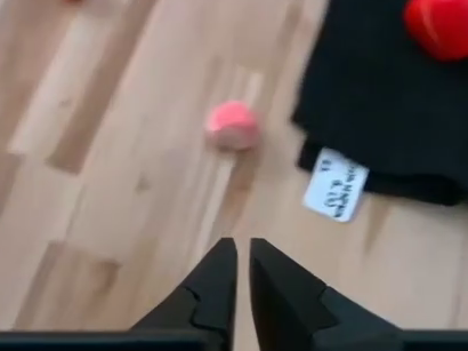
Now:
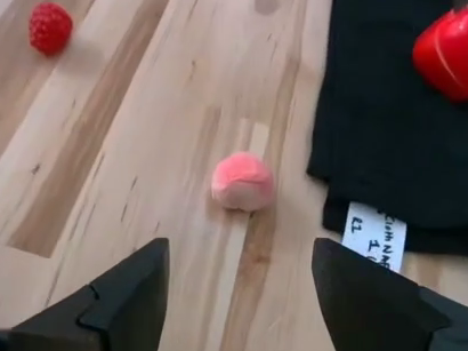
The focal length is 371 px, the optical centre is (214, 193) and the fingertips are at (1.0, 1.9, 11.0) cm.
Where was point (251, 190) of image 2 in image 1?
[239, 133]
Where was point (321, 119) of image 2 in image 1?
[310, 71]
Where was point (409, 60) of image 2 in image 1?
[400, 18]
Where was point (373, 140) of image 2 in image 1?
[352, 93]
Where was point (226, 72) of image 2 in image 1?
[230, 22]
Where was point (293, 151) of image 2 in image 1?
[282, 99]
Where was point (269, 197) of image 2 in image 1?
[255, 139]
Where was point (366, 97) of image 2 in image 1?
[354, 52]
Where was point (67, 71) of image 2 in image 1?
[90, 15]
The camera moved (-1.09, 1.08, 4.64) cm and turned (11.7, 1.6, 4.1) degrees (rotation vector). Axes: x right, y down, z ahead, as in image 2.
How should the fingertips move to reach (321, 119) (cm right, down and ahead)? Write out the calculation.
In image 1: (310, 71)
Lens distortion: small
Corrected for the turn = (310, 71) rotated by (-11.7, -1.6, -4.1) degrees = (289, 145)
Parallax in x = 289 − 321 = -32 px
Pixels from centre = 289 − 214 = 75 px
Depth = (focal length × move right − pixels from centre × move ahead) / parallax = (371 × (-1.09) − 75 × 4.64) / (-32) = (-404.39 − 348) / (-32) = -752.39 / (-32) = 23.5 cm
Right of the camera = (x − centre x) × depth / focal length = (321 − 214) × 23.5 / 371 = 6.8 cm
Down from the camera = (y − centre y) × depth / focal length = (119 − 193) × 23.5 / 371 = -4.7 cm
From the fingertips = (right, down, depth) − fingertips = (6.8, -4.7, 23.5) − (1.0, 1.9, 11.0) = (5.8, -6.6, 12.5) cm
Would the fingertips close on that exact spot? no
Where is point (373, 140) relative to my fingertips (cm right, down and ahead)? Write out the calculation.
In image 1: (352, 93)
Lens distortion: small
Corrected for the turn = (352, 93) rotated by (-11.7, -1.6, -4.1) degrees = (331, 163)
Parallax in x = 331 − 373 = -42 px
Pixels from centre = 331 − 214 = 117 px
Depth = (focal length × move right − pixels from centre × move ahead) / parallax = (371 × (-1.09) − 117 × 4.64) / (-42) = (-404.39 − 542.88) / (-42) = -947.27 / (-42) = 22.6 cm
Right of the camera = (x − centre x) × depth / focal length = (373 − 214) × 22.6 / 371 = 9.7 cm
Down from the camera = (y − centre y) × depth / focal length = (140 − 193) × 22.6 / 371 = -3.2 cm
From the fingertips = (right, down, depth) − fingertips = (9.7, -3.2, 22.6) − (1.0, 1.9, 11.0) = (8.7, -5.1, 11.6) cm
Would the fingertips close on that exact spot? no
